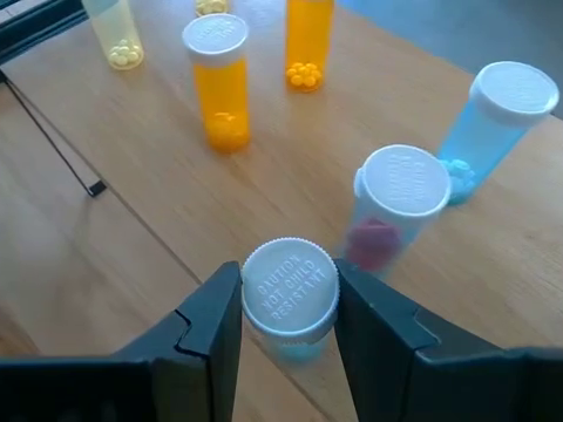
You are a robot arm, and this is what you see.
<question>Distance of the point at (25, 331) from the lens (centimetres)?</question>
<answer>It's about 28.4 centimetres away.</answer>
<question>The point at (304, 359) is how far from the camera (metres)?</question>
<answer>The camera is 0.146 metres from the point at (304, 359).</answer>
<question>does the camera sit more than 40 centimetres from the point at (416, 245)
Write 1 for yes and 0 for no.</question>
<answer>0</answer>
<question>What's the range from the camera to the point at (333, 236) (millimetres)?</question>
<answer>It's 174 millimetres away.</answer>
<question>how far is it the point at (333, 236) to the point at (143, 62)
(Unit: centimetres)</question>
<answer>It comes to 16.0 centimetres.</answer>
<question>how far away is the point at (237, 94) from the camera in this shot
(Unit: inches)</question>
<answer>About 6.6 inches from the camera.</answer>
